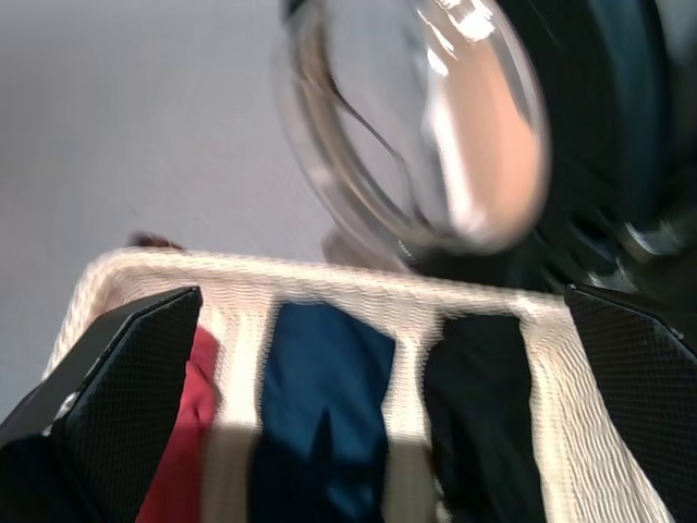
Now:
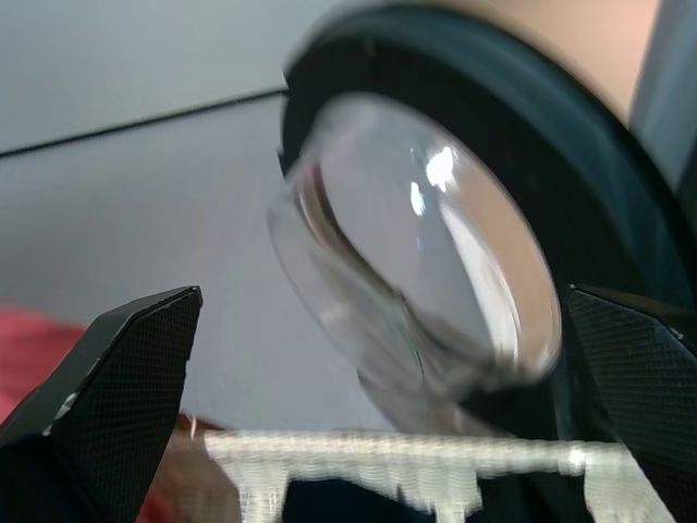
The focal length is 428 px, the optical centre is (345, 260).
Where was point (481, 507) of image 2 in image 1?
[442, 338]
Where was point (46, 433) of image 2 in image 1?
on the gripper
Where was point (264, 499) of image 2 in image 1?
[255, 317]
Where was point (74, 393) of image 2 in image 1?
on the gripper
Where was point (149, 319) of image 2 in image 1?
on the gripper
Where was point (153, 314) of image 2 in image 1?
on the gripper
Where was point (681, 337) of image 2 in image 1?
on the gripper
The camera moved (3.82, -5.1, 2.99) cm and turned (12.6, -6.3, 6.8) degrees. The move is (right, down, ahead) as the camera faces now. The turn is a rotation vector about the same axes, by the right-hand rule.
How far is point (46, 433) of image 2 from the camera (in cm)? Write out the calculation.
In image 1: it moves with the camera, so can't triangulate
Estimated depth ≈ 5.3 cm
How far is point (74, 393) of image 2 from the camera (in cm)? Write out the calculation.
In image 1: it moves with the camera, so can't triangulate
Estimated depth ≈ 6.0 cm
